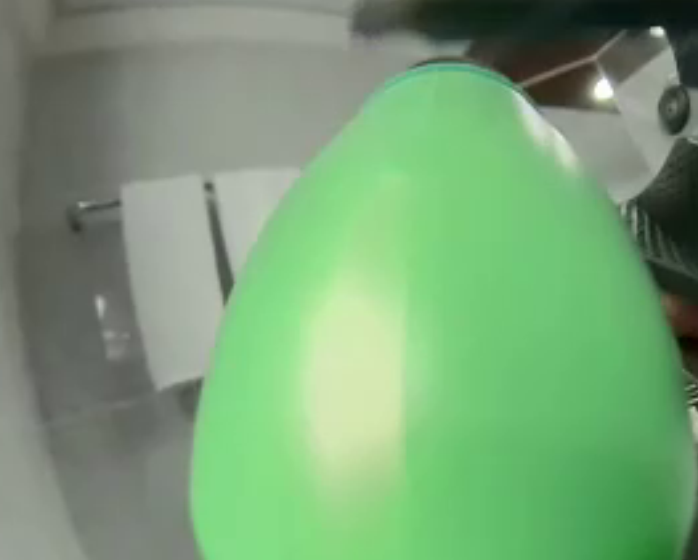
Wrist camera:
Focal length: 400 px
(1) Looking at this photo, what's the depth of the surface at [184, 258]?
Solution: Around 68.5 centimeters.
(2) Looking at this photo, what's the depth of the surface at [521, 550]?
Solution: Around 3.6 centimeters.
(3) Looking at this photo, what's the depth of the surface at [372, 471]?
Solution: Around 4.4 centimeters.
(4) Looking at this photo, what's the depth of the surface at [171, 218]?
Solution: Around 70.8 centimeters.
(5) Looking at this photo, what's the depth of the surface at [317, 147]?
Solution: Around 94.4 centimeters.
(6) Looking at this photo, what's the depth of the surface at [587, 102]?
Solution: Around 113.4 centimeters.
